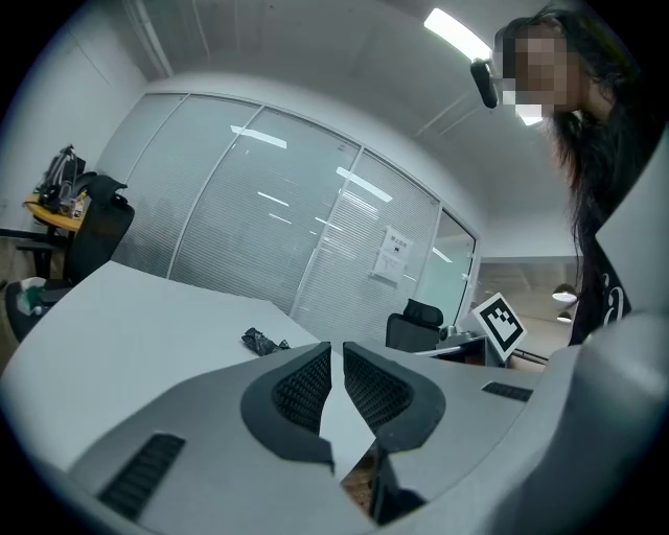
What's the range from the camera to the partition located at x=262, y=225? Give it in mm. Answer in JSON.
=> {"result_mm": 1117}
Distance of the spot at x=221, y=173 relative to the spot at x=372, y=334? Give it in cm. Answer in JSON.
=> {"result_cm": 191.4}
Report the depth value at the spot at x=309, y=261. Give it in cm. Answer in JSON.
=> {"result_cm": 122.0}
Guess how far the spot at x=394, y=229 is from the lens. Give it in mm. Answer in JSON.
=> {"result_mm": 1415}
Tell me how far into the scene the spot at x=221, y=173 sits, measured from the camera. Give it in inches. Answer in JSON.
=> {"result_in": 39.2}
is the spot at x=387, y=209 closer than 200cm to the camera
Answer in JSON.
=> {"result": true}
